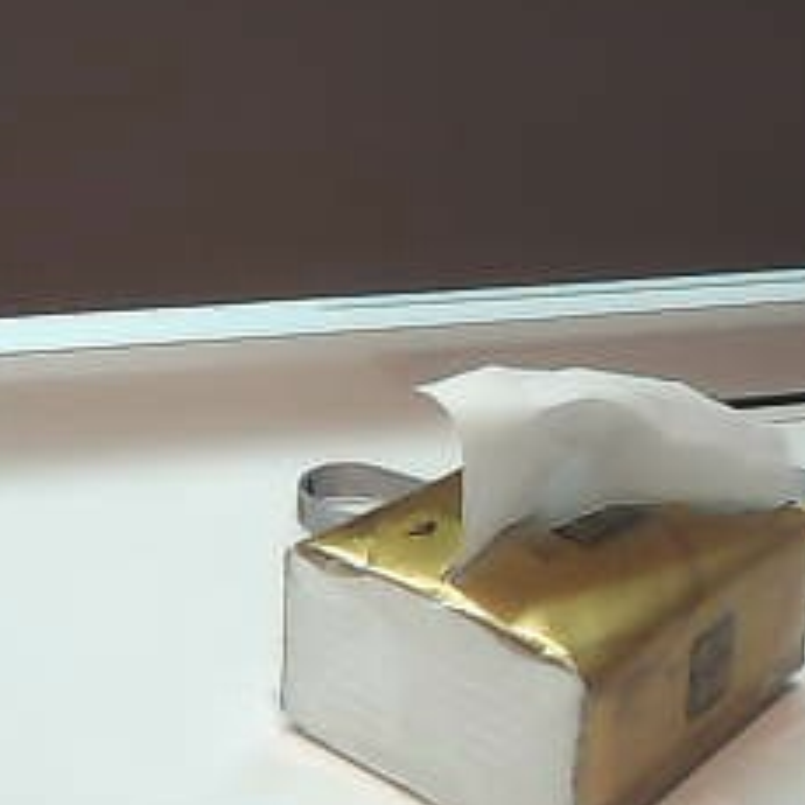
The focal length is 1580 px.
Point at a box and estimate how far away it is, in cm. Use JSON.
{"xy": [540, 691], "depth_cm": 39.2}
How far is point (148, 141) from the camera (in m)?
0.711
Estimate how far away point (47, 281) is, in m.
0.722
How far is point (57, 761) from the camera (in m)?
0.440
